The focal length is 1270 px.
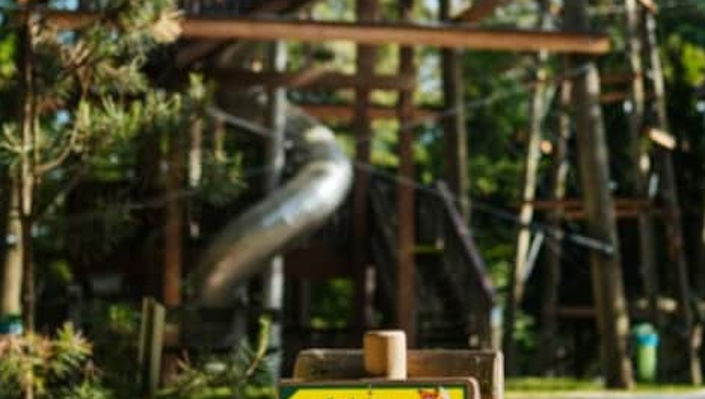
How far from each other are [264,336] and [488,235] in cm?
2317

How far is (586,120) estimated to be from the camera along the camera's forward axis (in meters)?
15.7

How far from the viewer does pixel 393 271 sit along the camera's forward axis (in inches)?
691

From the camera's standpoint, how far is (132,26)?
8.41 metres

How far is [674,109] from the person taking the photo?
29.0 meters

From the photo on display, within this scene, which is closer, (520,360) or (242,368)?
(242,368)

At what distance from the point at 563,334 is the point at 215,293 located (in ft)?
64.7

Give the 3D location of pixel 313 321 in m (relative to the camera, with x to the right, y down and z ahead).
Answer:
(-0.96, 2.98, 31.35)

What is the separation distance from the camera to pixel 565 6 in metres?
15.5

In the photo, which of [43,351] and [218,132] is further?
[218,132]

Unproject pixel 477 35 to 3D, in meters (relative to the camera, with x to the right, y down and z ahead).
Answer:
(1.37, -1.79, 13.85)

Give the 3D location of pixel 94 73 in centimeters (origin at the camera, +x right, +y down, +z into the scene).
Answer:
(-174, -85, 858)

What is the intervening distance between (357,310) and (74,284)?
4030 mm

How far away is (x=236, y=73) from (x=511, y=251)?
13.2 m

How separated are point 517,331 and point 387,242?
15289 millimetres

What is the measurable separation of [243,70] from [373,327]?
523cm

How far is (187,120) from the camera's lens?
903 cm

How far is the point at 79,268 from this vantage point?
1754 centimetres

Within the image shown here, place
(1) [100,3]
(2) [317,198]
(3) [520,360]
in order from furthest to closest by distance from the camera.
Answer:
(3) [520,360] > (2) [317,198] > (1) [100,3]

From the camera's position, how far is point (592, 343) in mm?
31273

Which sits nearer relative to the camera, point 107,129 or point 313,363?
point 313,363

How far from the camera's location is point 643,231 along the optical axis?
21.6m

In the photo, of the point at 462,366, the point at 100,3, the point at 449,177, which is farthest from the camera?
the point at 449,177
